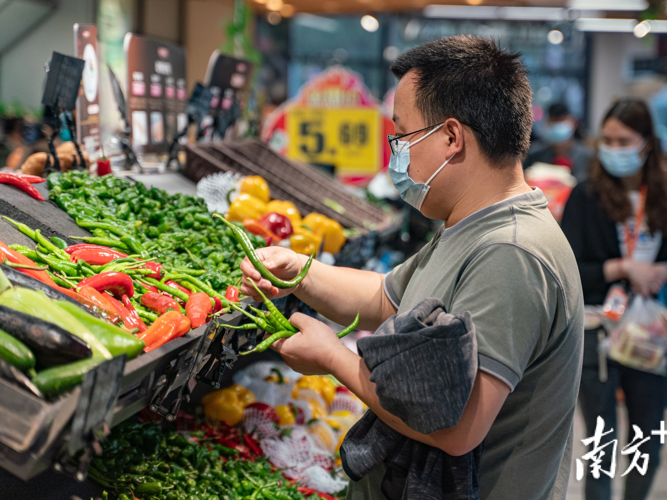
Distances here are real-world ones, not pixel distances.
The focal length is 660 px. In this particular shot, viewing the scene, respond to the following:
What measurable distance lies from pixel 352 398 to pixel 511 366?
88.4 inches

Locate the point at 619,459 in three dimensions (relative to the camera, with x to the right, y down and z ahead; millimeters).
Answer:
(1818, 1336, 4296)

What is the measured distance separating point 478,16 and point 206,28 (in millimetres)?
7531

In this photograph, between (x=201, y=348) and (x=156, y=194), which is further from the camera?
(x=156, y=194)

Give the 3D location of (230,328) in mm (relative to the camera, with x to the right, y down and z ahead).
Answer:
(-296, 226, 1887)

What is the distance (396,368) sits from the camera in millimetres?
1357

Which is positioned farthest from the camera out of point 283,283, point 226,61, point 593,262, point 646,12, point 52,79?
point 646,12

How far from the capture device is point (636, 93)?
12744 millimetres

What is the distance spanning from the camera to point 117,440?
2.44 m

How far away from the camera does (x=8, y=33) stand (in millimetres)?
9252

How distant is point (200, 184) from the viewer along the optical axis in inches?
140

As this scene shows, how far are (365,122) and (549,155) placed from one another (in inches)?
84.0

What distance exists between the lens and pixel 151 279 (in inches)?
79.8

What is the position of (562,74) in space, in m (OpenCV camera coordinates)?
(6.34, -4.88, 18.65)

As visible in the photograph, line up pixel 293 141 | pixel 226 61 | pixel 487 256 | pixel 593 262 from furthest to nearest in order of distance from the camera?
pixel 293 141
pixel 226 61
pixel 593 262
pixel 487 256

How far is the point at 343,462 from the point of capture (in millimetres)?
1655

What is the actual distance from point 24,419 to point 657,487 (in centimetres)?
463

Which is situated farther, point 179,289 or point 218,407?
point 218,407

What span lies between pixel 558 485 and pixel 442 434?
513mm

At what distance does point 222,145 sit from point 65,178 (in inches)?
63.1

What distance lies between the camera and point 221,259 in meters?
2.44

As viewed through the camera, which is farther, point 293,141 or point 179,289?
point 293,141

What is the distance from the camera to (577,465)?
10.3 feet
